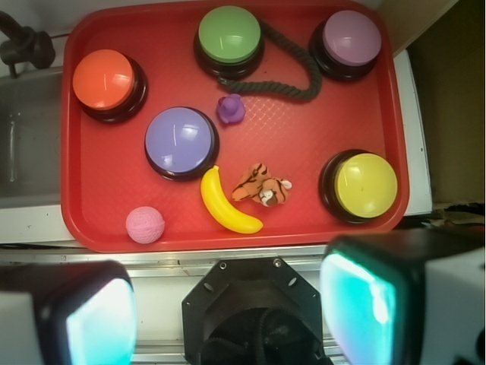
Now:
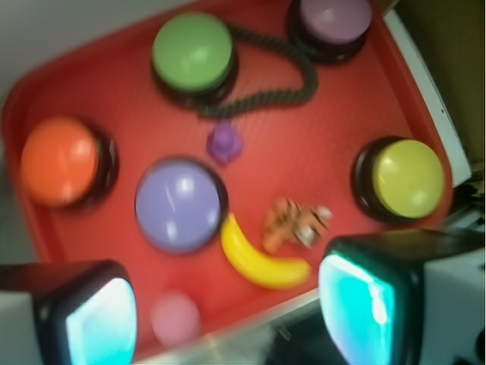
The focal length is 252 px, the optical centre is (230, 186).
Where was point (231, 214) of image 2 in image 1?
[217, 165]
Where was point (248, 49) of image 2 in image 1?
[274, 48]
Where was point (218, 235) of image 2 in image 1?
[201, 177]
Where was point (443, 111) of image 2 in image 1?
[422, 149]
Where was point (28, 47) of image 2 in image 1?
out of view
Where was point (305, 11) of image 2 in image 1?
[326, 31]
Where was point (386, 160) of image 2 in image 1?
[352, 165]
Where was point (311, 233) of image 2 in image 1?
[272, 199]
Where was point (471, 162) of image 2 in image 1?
[435, 201]
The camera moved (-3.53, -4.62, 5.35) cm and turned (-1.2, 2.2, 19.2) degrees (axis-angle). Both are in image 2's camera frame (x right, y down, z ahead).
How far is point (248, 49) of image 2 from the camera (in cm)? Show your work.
Same point in image 1: (274, 48)
Lens distortion: small
With the camera's turn undone = (274, 48) rotated by (1.2, -2.2, -19.2) degrees = (216, 36)
Parallax in x = 216 - 248 = -32 px
Pixels from centre = 216 - 230 = -14 px
Depth = (focal length * move right - pixels from centre * move ahead) / parallax = (252 * (-3.53) - (-14) * 5.35) / (-32) = (-889.56 - (-74.9)) / (-32) = -814.66 / (-32) = 25.5 cm
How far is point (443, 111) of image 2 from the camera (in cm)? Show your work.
Same point in image 1: (422, 149)
Lens distortion: too large to triangulate
Depth by eye: about 26.2 cm
